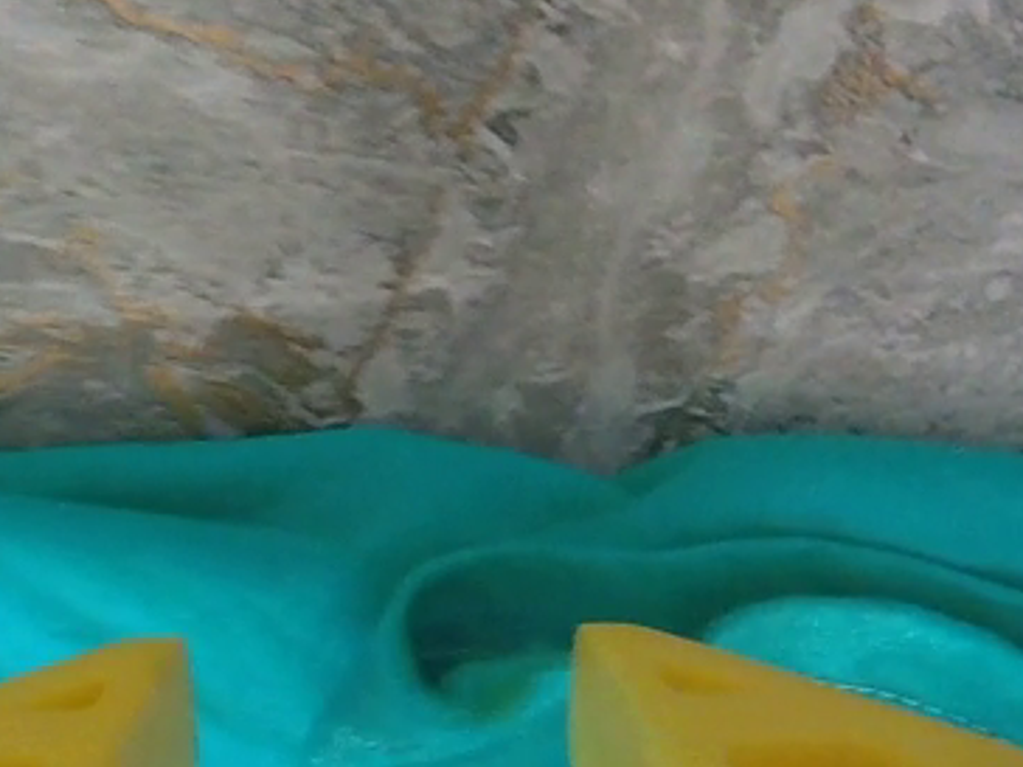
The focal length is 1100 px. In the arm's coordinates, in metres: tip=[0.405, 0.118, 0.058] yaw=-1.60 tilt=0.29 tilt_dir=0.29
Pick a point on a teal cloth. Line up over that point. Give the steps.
Teal cloth: at (378, 591)
Spot straight below the gripper: (404, 559)
Gap right in the picture ≈ -0.004 m
Gap up in the picture ≈ -0.004 m
Picture right, in the arm's axes = (cos(yaw), sin(yaw)) = (cos(-1.60), sin(-1.60)) = (-0.029, -1.000)
Picture up, in the arm's axes = (-sin(yaw), cos(yaw)) = (1.000, -0.029)
Move = gap right × picture right + gap up × picture up = -0.004 × (-0.029, -1.000) + (-0.004) × (1.000, -0.029) = (-0.004, 0.004) m
Goal = tip + move = (0.405, 0.118) + (-0.004, 0.004) = (0.401, 0.122) m
Distance to move = √((-0.004)² + 0.004²) = 0.006 m
Lined up to begin with (within 0.02 m)? 0.006 < 0.02, so yes
